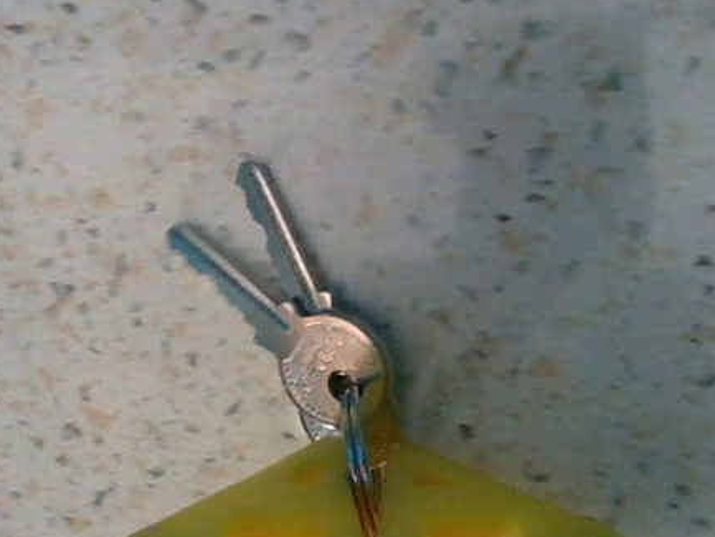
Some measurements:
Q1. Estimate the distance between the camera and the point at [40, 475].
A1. roughly 114 mm

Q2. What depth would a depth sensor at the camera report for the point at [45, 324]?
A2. roughly 106 mm

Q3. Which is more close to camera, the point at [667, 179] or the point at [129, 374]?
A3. the point at [667, 179]

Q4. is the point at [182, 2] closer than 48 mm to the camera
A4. no

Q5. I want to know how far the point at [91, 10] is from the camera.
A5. roughly 92 mm

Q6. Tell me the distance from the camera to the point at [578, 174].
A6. roughly 81 mm

